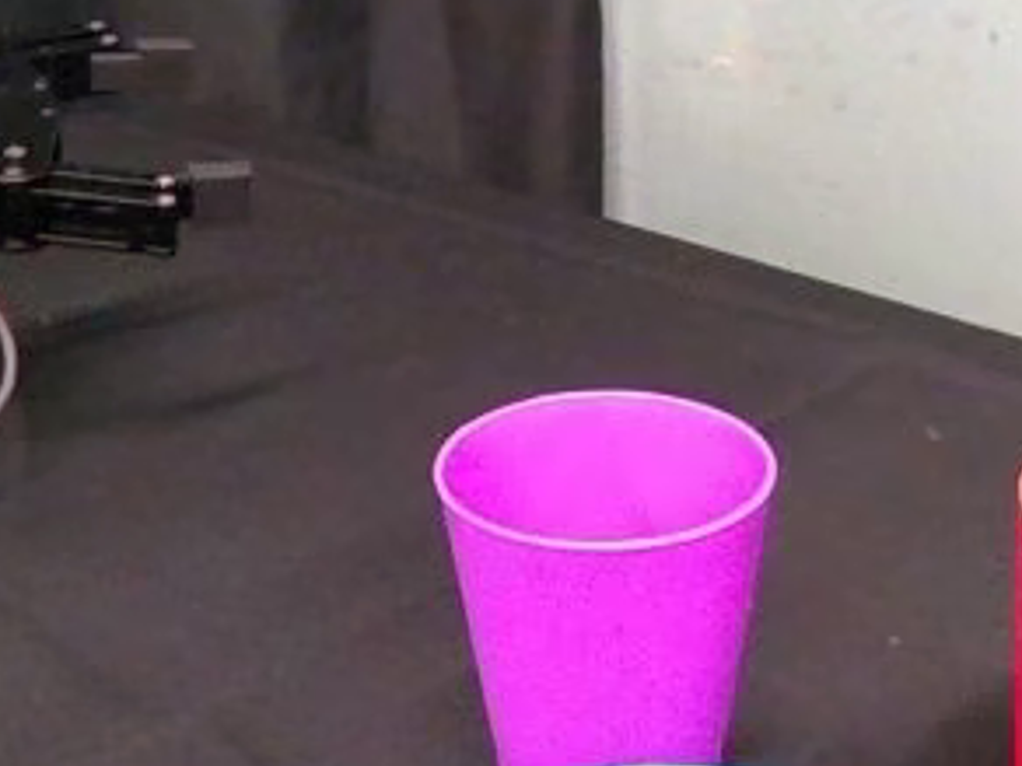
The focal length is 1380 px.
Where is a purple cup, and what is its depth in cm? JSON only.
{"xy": [603, 512], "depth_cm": 29.5}
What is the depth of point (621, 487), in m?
0.292
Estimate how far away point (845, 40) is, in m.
0.856
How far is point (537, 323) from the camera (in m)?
0.541
